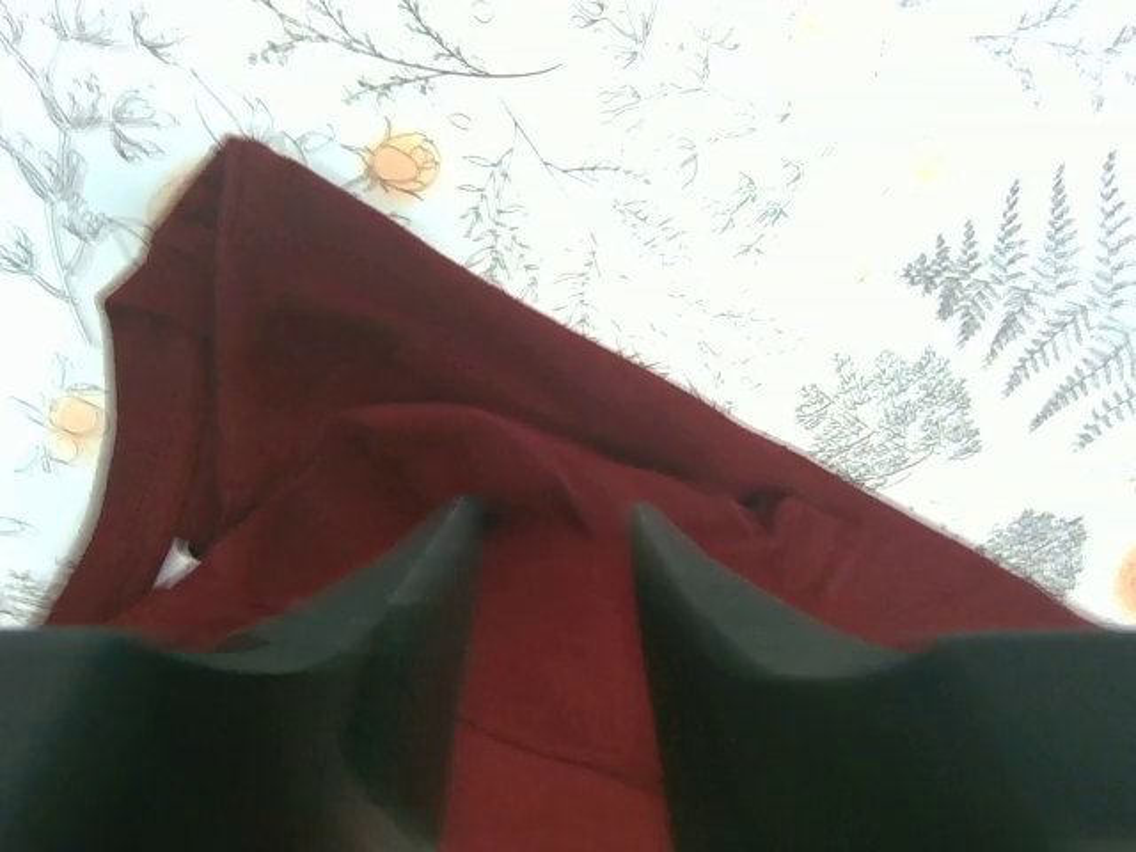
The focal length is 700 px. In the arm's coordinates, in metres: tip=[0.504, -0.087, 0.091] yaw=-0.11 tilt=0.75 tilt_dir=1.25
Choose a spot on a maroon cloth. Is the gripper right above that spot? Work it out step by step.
Maroon cloth: pixel (322, 380)
Going straight down, the gripper lands at: (511, 464)
Offset right in the picture: about -0.054 m
Offset up in the picture: about 0.024 m
Picture right, in the arm's axes = (cos(yaw), sin(yaw)) = (cos(-0.11), sin(-0.11)) = (0.994, -0.110)
Picture up, in the arm's axes = (-sin(yaw), cos(yaw)) = (0.110, 0.994)
Move = offset right * picture right + offset up * picture up = -0.054 * (0.994, -0.110) + 0.024 * (0.110, 0.994) = (-0.051, 0.030) m
New position = tip + move = (0.504, -0.087) + (-0.051, 0.030) = (0.453, -0.057) m
Length of the move = sqrt((-0.051)^2 + 0.030^2) = 0.059 m
Lined up (within 0.02 m)? 0.059 >= 0.02, so no
